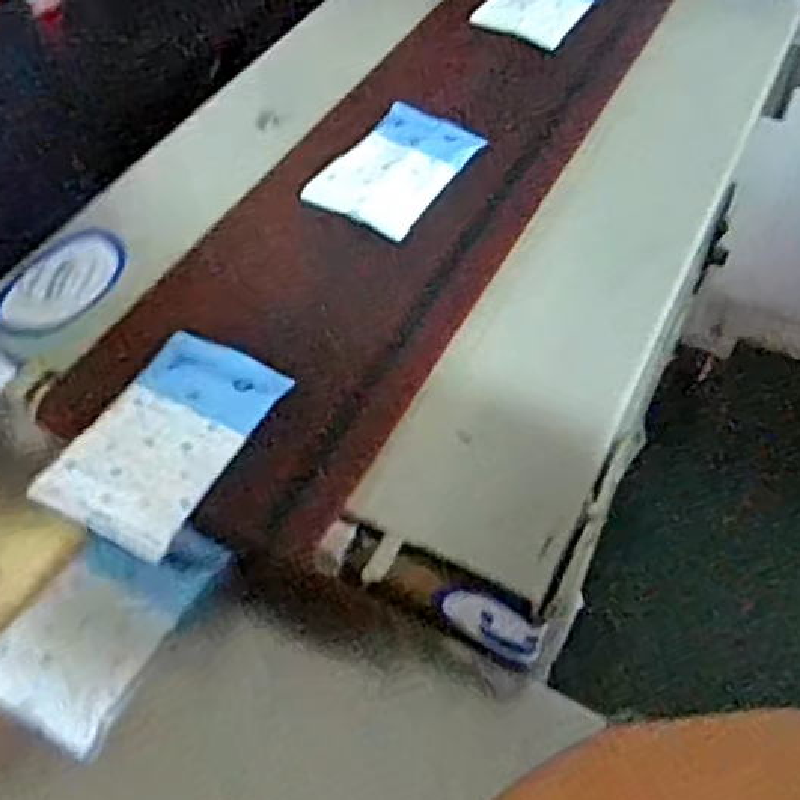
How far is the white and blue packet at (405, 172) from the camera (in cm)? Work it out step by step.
Edges: (301, 200), (486, 143)
True size ≈ 14.9 cm
Size in pixels = √((486 - 301)² + (200 - 143)²) = 194 px
Focal length ≈ 910 px
Distance from the camera = focal length · true size / size in pixels = 910 · 14.9 / 194 = 69.9 cm
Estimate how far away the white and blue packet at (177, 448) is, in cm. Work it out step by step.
Edges: (229, 348), (88, 532)
True size ≈ 13.5 cm
Size in pixels = √((229 - 88)² + (532 - 348)²) = 232 px
Distance from the camera = focal length · true size / size in pixels = 910 · 13.5 / 232 = 53.0 cm
